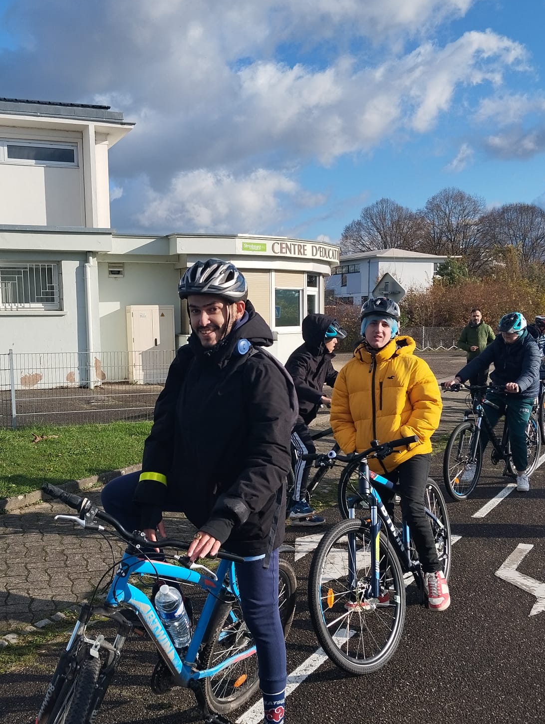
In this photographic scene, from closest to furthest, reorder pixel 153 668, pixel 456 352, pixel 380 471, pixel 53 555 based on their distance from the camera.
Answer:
pixel 153 668
pixel 380 471
pixel 53 555
pixel 456 352

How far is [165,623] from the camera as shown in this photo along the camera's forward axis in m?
3.20

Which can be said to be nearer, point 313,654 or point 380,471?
point 313,654

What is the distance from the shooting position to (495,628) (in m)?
4.84

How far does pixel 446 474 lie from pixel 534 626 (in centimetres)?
343

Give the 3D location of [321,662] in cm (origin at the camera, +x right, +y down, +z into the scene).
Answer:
(28, 175, 431)

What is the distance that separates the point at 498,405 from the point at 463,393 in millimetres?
10466

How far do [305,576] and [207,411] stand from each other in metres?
2.94

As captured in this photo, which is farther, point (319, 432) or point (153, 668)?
point (319, 432)

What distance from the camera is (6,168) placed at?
2229cm

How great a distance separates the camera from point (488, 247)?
253 ft

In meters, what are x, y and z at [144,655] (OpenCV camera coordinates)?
(-0.76, 1.76, 4.41)

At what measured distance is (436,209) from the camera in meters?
81.5

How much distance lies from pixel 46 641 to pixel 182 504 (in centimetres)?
181

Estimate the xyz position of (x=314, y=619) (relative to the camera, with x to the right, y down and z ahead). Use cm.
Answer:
(22, 133, 383)

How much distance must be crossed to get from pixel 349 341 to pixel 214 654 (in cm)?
3692

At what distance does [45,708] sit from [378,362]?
315 cm

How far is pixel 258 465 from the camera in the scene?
10.0 feet

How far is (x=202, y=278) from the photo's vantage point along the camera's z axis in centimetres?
320

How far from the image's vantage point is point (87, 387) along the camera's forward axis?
13.1 m

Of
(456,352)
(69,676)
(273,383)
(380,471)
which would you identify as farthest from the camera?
(456,352)

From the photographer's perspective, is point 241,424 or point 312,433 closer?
point 241,424

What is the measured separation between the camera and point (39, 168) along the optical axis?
22743 millimetres
